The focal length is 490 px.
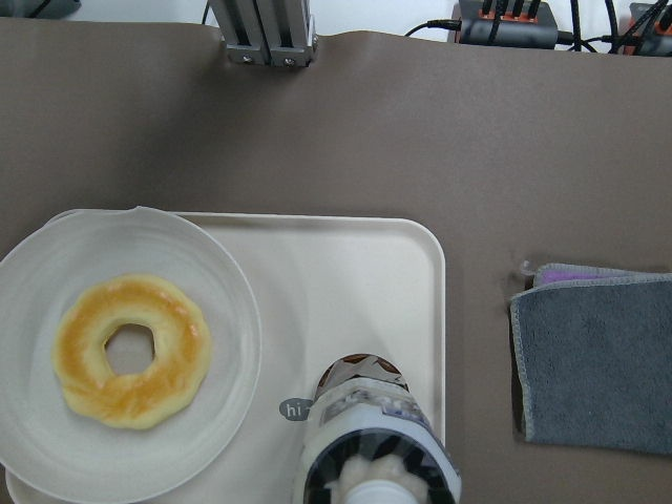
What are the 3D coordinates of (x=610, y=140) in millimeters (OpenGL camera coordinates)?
(213, 86, -378)

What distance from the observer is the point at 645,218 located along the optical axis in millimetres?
369

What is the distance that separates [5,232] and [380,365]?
305mm

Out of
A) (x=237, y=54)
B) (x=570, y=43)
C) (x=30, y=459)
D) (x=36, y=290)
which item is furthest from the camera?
(x=570, y=43)

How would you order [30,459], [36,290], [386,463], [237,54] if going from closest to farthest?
[386,463], [30,459], [36,290], [237,54]

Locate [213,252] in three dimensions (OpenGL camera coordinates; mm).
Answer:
(-89, -1, -349)

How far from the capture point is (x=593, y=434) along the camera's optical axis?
339 mm

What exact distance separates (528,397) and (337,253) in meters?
0.171

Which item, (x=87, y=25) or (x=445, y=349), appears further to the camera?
(x=87, y=25)

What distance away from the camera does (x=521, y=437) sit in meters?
0.349

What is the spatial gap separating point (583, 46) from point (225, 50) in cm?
35.1

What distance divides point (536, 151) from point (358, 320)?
19.0cm

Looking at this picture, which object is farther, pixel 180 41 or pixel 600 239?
pixel 180 41

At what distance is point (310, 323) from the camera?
1.182ft

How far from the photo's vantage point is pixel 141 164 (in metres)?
0.381

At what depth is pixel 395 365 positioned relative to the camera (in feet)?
1.167

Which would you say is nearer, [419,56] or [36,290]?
[36,290]

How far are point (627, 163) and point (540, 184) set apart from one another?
70 mm

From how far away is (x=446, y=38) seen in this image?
0.495 metres

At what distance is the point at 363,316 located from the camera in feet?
1.184

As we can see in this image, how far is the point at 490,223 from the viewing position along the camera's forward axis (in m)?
0.371

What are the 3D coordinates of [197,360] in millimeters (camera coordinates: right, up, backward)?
(-95, -75, -330)

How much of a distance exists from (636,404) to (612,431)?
26 mm
